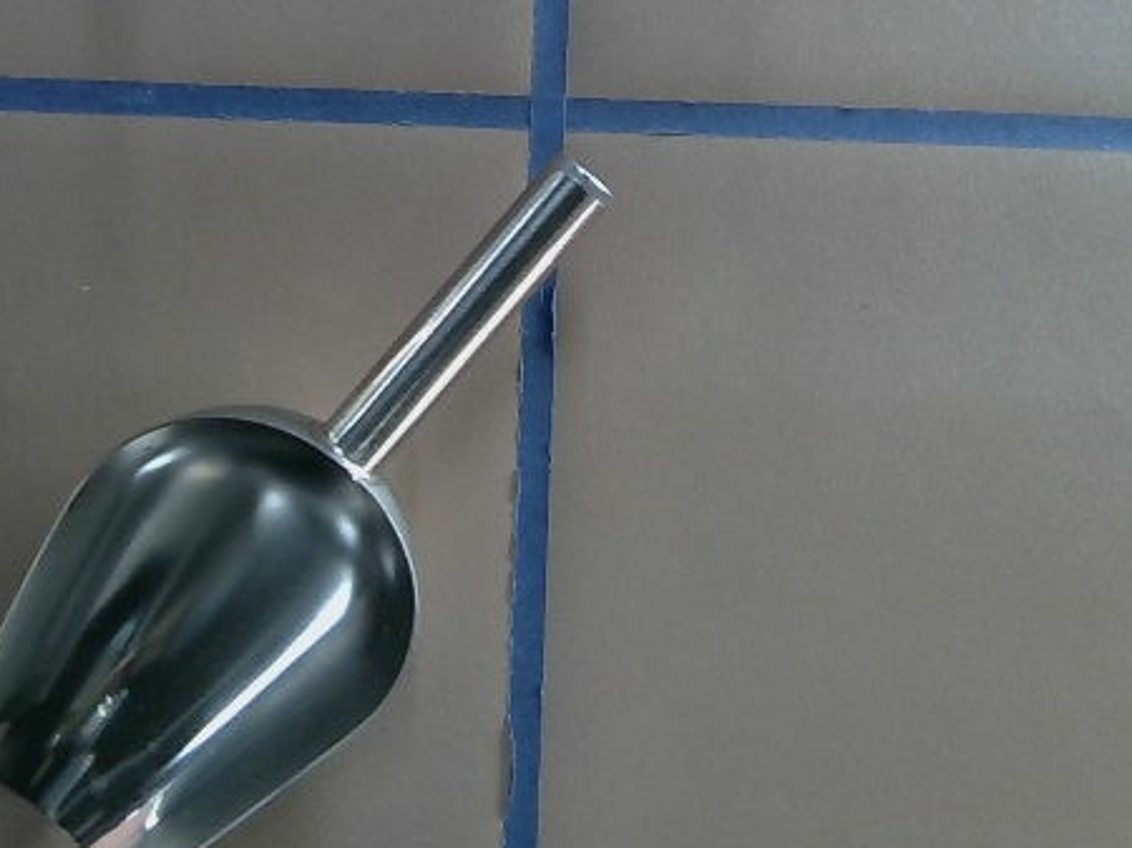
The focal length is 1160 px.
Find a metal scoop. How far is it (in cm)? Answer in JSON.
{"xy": [220, 637], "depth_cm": 31.2}
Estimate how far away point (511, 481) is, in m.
0.350
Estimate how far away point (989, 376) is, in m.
0.352
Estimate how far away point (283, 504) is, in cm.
30.8
